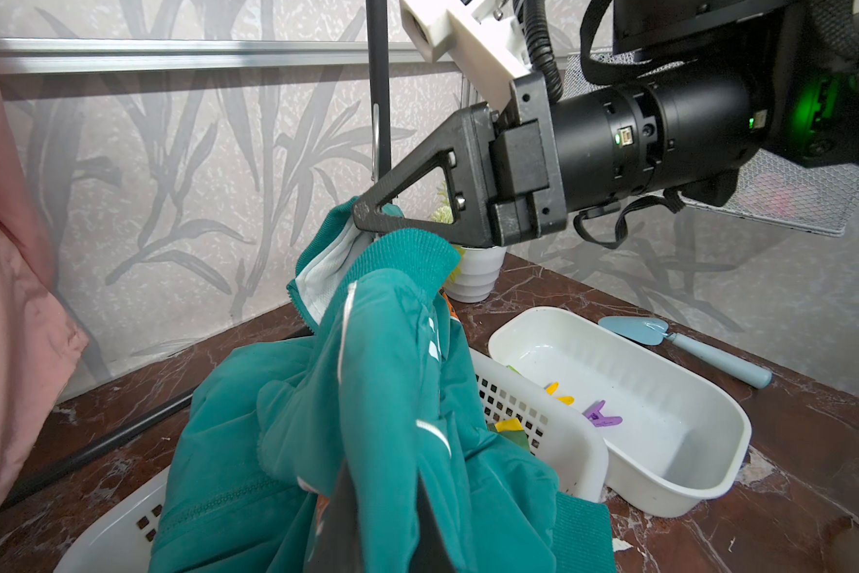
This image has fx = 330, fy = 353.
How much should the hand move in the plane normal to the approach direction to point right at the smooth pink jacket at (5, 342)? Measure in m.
left: 0.317 / down: 0.077
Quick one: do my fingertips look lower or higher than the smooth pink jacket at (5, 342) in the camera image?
lower
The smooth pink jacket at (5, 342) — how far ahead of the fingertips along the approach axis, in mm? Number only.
156
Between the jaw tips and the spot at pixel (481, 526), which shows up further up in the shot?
the jaw tips
